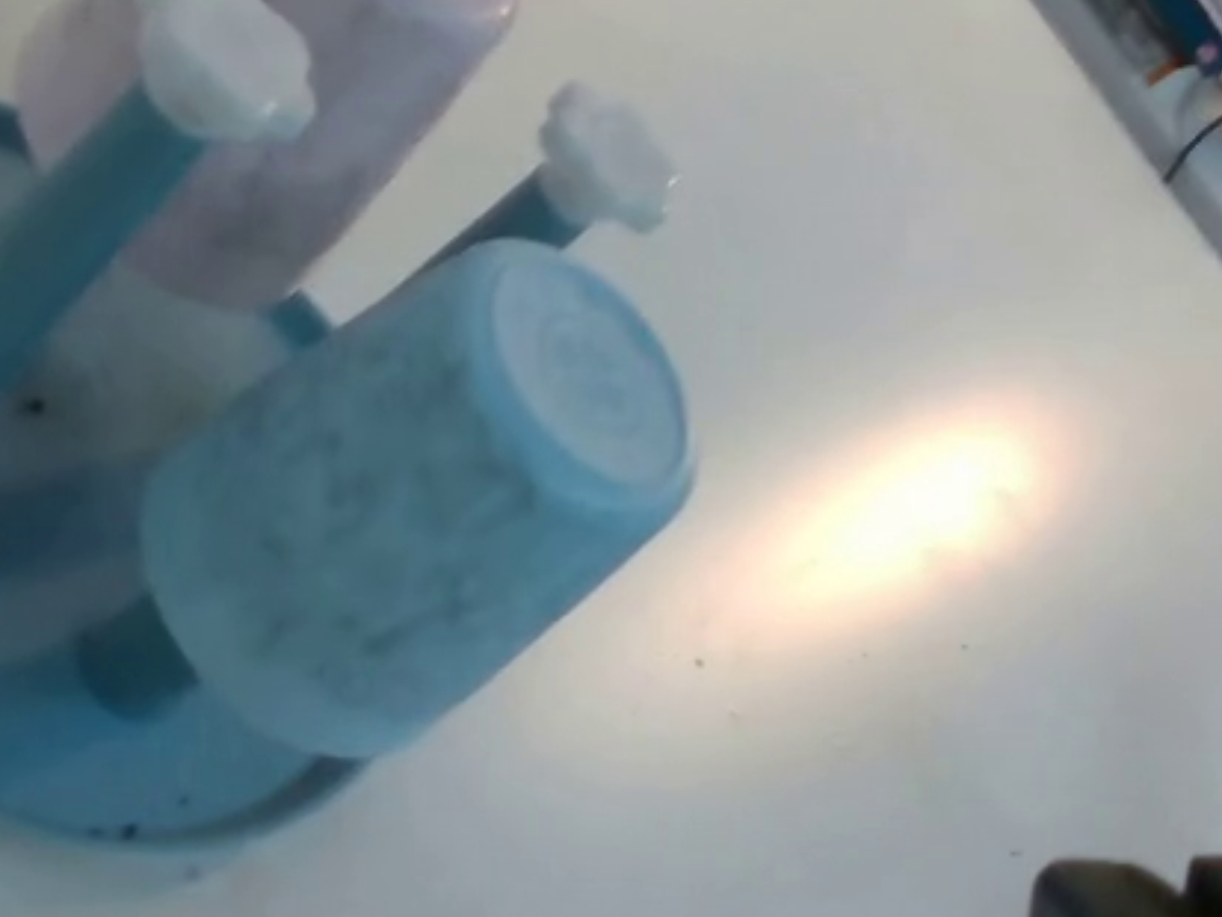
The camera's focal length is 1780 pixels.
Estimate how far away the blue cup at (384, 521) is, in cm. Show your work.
Physical size ≈ 6.8 cm
Opposite edges: (272, 376), (498, 669)
Apparent size = √((498 − 272)² + (669 − 376)²) = 370 px
Depth = focal length × physical size ÷ apparent size = 1780 × 6.8 ÷ 370 = 32.7 cm
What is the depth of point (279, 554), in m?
0.31
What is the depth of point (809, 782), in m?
0.54
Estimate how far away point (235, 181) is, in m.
0.35
